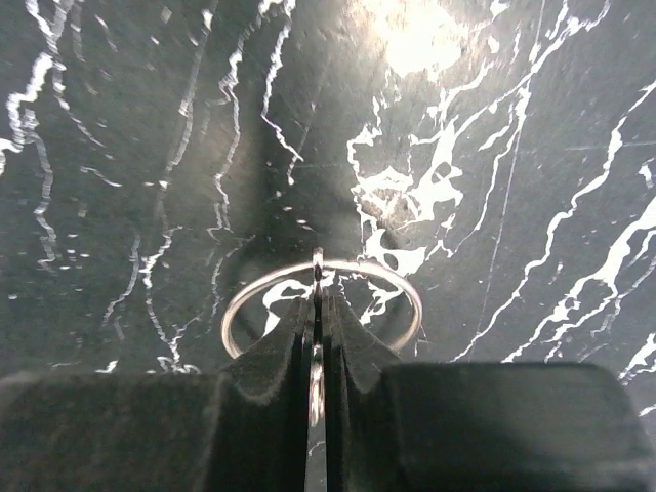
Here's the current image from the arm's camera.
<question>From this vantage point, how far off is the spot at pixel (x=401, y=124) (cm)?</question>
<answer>14.6</answer>
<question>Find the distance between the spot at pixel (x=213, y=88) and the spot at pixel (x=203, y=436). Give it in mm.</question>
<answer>128</answer>
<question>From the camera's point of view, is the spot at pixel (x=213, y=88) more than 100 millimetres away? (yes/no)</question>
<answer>Yes.</answer>
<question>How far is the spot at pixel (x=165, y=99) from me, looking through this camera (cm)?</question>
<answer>13.6</answer>
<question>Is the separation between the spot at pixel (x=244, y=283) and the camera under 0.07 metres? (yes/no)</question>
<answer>No.</answer>
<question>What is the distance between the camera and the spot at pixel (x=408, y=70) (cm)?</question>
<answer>13.7</answer>
